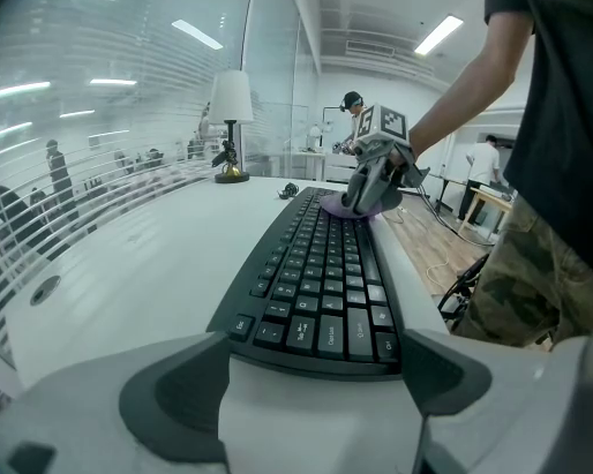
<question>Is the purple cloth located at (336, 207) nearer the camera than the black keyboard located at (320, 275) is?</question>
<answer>No</answer>
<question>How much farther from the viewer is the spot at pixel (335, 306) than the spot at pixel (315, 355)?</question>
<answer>Something like 1.1 inches.</answer>
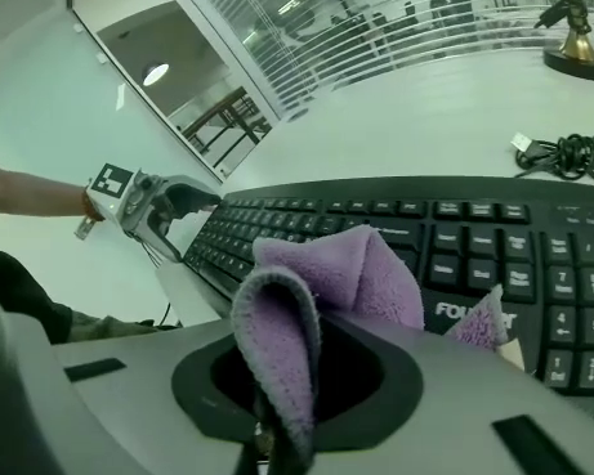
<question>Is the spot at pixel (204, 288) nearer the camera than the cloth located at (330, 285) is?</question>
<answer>No</answer>
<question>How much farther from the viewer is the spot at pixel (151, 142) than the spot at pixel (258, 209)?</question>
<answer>Something like 31.2 inches.</answer>
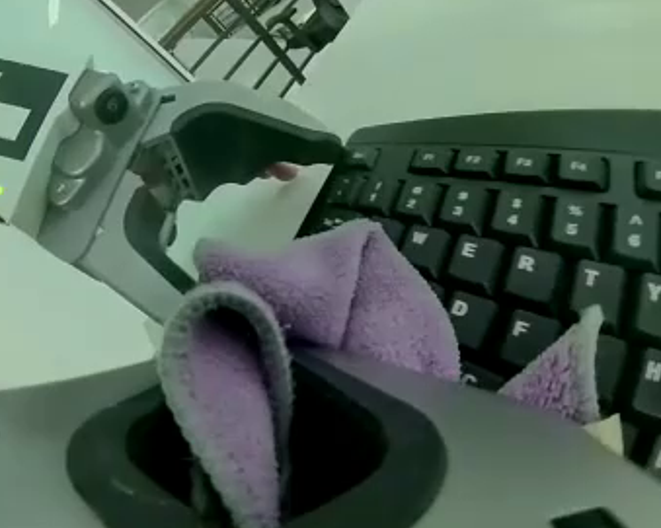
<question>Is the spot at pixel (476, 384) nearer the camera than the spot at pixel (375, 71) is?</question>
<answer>Yes</answer>
